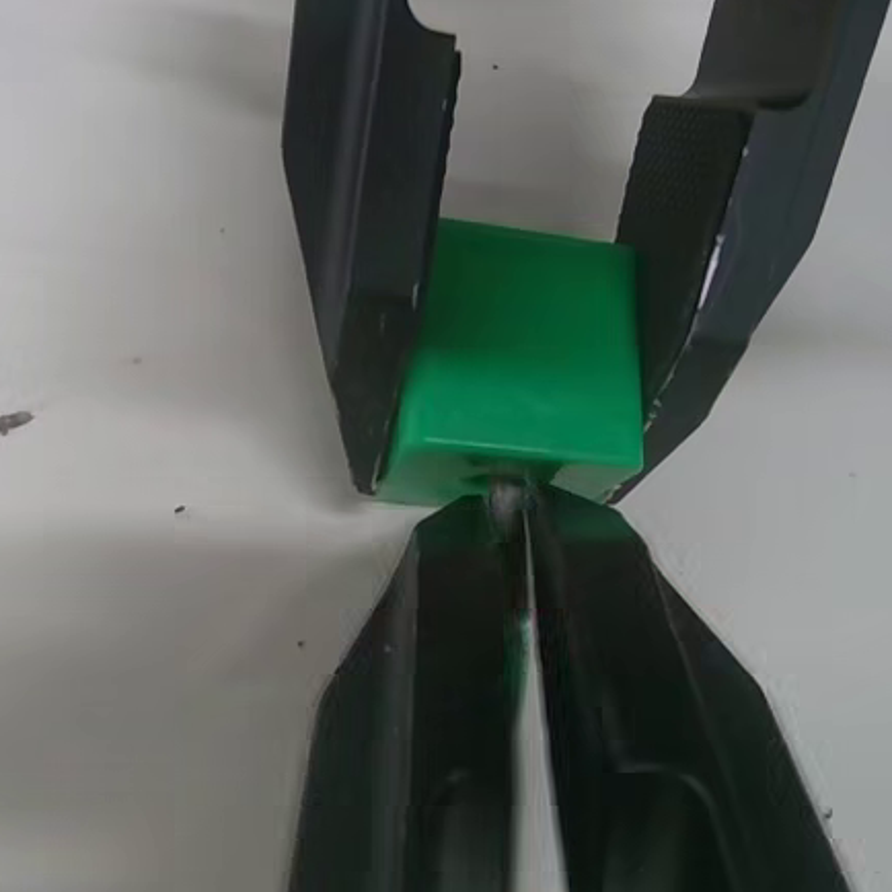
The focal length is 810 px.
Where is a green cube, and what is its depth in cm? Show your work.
Location: (518, 370)
Edges: (511, 470), (546, 234)
Size in pixels = sqrt((546 - 511)^2 + (470 - 234)^2) = 239 px
Actual size ≈ 2.6 cm
Distance from the camera = focal length * actual size / size in pixels = 810 * 2.6 / 239 = 8.8 cm
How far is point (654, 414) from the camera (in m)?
0.085
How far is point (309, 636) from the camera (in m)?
0.100
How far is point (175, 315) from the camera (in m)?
0.111
